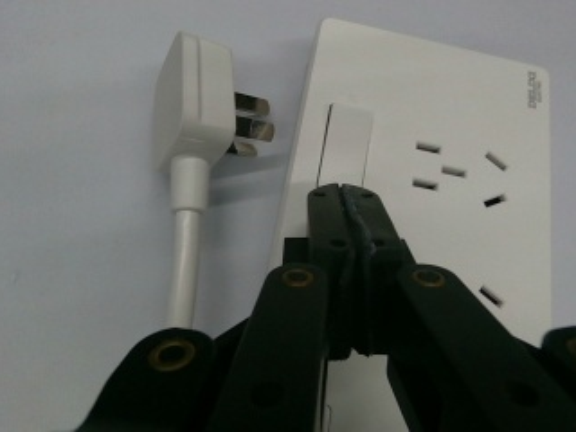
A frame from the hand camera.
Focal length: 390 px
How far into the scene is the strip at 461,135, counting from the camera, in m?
It's roughly 0.125m from the lens.
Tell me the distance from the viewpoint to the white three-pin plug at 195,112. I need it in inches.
The white three-pin plug at 195,112 sits about 4.3in away.
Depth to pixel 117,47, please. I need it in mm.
I'd say 153mm.
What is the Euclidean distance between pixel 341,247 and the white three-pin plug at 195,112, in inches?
Straight line: 2.3in.
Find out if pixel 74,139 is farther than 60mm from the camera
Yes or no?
Yes.
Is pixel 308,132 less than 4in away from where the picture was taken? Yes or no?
No.
